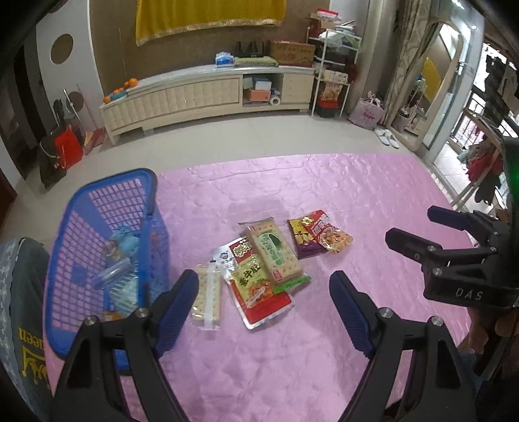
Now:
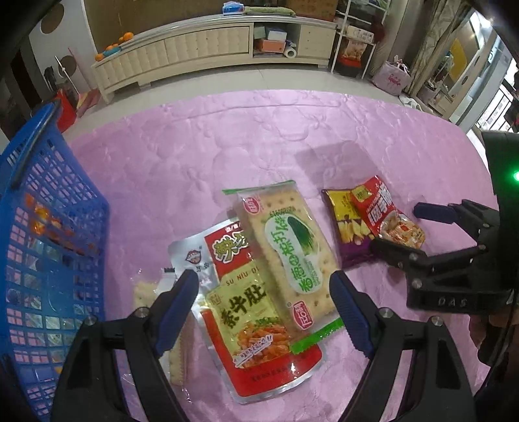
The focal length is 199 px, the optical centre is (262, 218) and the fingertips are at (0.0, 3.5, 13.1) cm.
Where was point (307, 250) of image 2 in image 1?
[279, 248]
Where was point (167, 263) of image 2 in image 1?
[211, 259]
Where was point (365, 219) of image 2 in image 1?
[310, 232]
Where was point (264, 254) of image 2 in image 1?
[258, 250]
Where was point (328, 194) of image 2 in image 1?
[290, 222]
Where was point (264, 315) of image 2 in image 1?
[260, 277]
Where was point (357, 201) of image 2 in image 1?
[305, 224]
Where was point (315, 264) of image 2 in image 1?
[283, 254]
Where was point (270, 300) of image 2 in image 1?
[262, 270]
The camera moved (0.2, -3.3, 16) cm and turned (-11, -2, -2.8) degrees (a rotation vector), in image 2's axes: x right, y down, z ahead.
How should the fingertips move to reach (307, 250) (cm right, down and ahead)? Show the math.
Match in image 1: (279, 248)
Lens distortion: small
With the camera's turn undone = (279, 248) rotated by (11, 2, 2.8) degrees = (285, 211)
Disparity in y = 211 − 250 = -39 px
Pixels from centre = 211 − 218 = -7 px
Depth = (focal length × move down − pixels from centre × move ahead) / disparity = (199 × (-3.3) − (-7) × 16) / (-39) = (-656.7 − (-112)) / (-39) = -544.7 / (-39) = 14.0 cm
Right of the camera = (x − centre x) × depth / focal length = (307 − 262) × 14.0 / 199 = 3.2 cm
Down from the camera = (y − centre y) × depth / focal length = (250 − 218) × 14.0 / 199 = 2.3 cm
From the fingertips = (right, down, depth) − fingertips = (3.2, 2.3, 14.0) − (0.0, 3.5, 13.1) = (3.2, -1.2, 0.9) cm
Between the fingers? maybe
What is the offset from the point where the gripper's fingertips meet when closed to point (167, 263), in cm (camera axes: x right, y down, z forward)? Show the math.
Match in image 1: (211, 259)
Lens distortion: too large to triangulate
Depth by eye ≈ 13.9 cm
Right of the camera ≈ -7.3 cm
Down from the camera ≈ 3.5 cm
From the fingertips = (right, down, depth) − fingertips = (-7.3, 3.5, 13.9) − (0.0, 3.5, 13.1) = (-7.3, 0.0, 0.8) cm
Between the fingers? no
